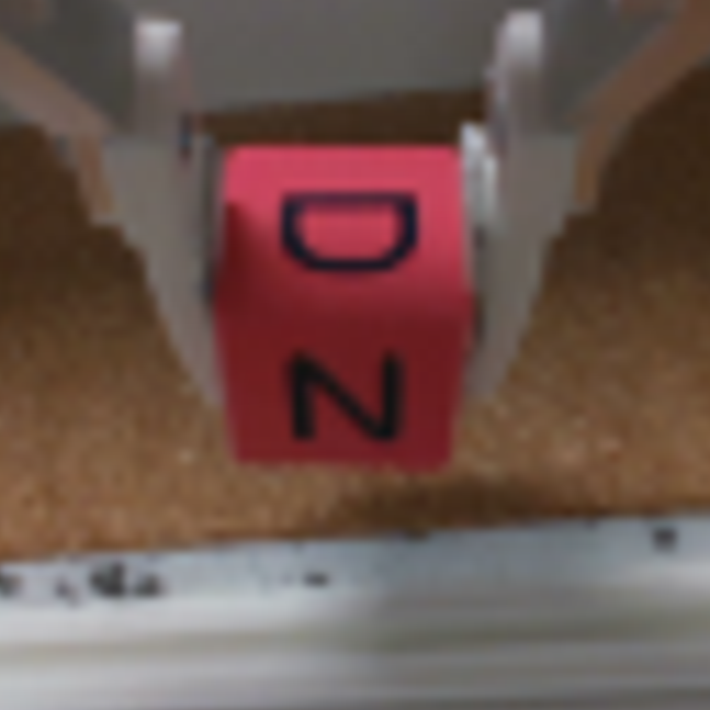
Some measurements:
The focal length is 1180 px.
> Could you check which is nearer to the camera, the point at <343, 693> or the point at <84, 309>? Format: JSON
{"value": "point at <343, 693>"}
> in the picture how much farther away the point at <118, 276> is than the point at <129, 445>
Use metres. Format: JSON
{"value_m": 0.089}
> Checking: how far is the point at <388, 648> from my camera right now? Use metres. Format: JSON
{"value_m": 0.208}
> What's the camera's distance to the point at <512, 524>? Use metres. Format: JSON
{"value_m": 0.217}
> What's the camera depth reading for the point at <129, 580>? Use metres. Format: JSON
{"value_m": 0.227}
> From the point at <118, 276>, how far is the point at <388, 648>? Use metres. Format: JSON
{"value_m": 0.171}
